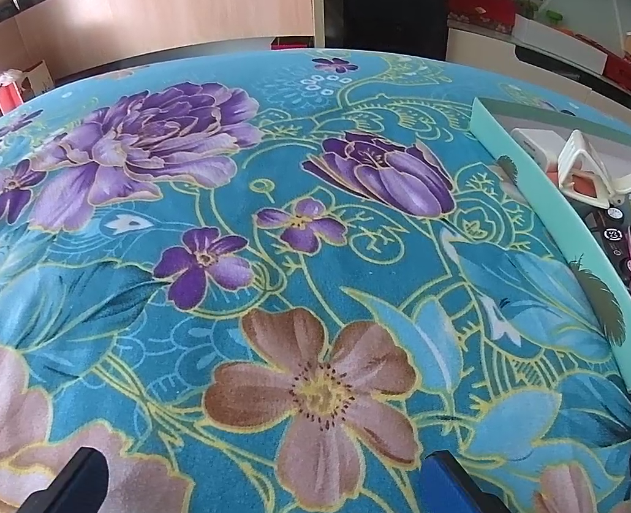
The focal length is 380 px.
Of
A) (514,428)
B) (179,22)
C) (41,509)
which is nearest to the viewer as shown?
(41,509)

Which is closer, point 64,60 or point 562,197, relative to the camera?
point 562,197

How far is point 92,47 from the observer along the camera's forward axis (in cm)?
118.8

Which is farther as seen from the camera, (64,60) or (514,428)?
(64,60)

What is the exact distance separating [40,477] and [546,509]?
0.187 meters

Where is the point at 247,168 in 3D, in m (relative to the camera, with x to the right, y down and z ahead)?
(-0.039, -0.054, 0.222)

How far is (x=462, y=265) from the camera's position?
6.77 inches

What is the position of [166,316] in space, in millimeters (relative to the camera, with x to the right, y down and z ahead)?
(-60, 23, 143)

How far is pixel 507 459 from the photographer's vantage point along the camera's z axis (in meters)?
0.106

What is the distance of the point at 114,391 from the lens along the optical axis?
11.8 cm

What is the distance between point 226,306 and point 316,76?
0.861 ft

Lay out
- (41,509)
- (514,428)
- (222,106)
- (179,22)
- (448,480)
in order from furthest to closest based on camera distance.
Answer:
1. (179,22)
2. (222,106)
3. (514,428)
4. (448,480)
5. (41,509)

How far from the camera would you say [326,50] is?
382 millimetres

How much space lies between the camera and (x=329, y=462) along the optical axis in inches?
4.20

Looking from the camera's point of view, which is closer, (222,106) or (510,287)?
(510,287)

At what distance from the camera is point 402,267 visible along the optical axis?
0.168m

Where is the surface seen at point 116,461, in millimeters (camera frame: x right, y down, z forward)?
(-67, 67, 100)

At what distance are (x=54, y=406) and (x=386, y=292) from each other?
14.5 centimetres

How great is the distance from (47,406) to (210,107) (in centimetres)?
25.8

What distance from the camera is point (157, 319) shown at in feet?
0.465

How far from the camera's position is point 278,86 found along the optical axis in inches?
12.30

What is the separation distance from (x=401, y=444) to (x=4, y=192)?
31.6cm

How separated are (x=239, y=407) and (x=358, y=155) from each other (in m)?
0.176
